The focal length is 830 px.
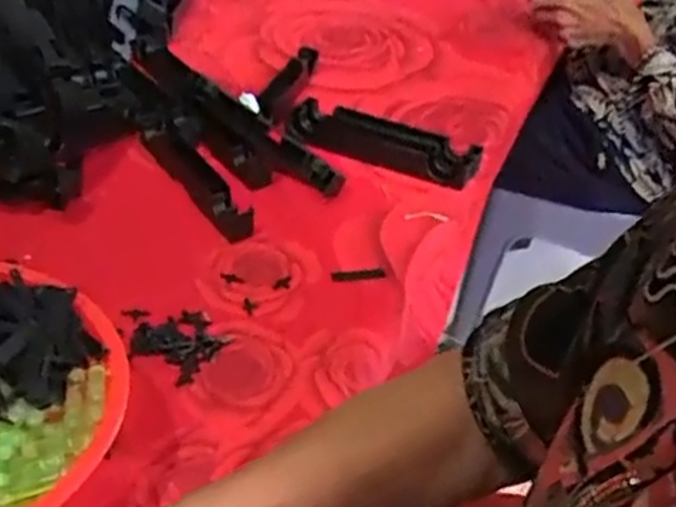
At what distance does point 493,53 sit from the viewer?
1.14 metres

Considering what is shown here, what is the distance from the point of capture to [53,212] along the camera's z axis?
74.2 centimetres

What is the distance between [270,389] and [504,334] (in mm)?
230

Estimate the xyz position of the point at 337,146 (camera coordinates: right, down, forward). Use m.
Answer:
(-0.001, -0.111, 0.862)

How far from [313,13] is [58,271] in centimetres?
59.0

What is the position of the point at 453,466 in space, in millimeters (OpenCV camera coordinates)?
(58, 106, 417)

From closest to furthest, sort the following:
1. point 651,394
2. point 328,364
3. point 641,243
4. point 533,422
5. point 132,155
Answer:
point 651,394 → point 641,243 → point 533,422 → point 328,364 → point 132,155

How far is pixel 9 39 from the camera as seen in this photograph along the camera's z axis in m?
0.92

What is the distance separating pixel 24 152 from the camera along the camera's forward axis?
0.71 m

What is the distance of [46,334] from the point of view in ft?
1.62

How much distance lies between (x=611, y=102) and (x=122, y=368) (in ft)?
2.76

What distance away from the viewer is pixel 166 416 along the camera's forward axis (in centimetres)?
55.7

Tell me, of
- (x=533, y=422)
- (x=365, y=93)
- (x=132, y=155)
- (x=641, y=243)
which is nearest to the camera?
(x=641, y=243)

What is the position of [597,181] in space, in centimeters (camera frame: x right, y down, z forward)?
(34.5, -9.7, 112.2)

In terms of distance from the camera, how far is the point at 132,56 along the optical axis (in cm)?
100.5

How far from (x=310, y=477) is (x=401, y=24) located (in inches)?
33.86

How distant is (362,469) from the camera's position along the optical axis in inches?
15.65

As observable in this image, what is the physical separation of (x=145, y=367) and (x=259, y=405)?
3.50 inches

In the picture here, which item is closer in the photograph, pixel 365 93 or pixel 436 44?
pixel 365 93

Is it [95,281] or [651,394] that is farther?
[95,281]

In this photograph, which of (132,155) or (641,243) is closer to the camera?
(641,243)

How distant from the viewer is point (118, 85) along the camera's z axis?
3.009 feet
